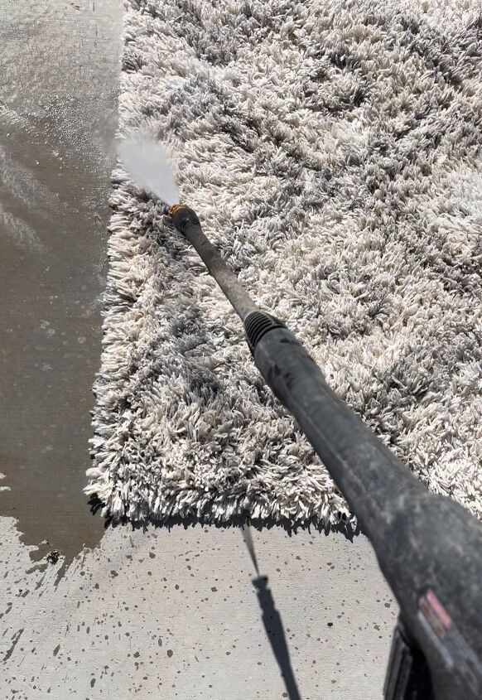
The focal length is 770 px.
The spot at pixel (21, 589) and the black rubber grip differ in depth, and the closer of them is the black rubber grip.
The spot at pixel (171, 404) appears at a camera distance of 118.8 centimeters.
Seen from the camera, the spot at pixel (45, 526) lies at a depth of 111.3 centimeters.
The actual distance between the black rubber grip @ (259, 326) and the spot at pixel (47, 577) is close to 49.3 centimeters.
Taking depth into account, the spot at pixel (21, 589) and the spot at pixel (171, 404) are 33.9 centimeters apart.
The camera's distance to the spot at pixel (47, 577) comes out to 107.6 centimeters.
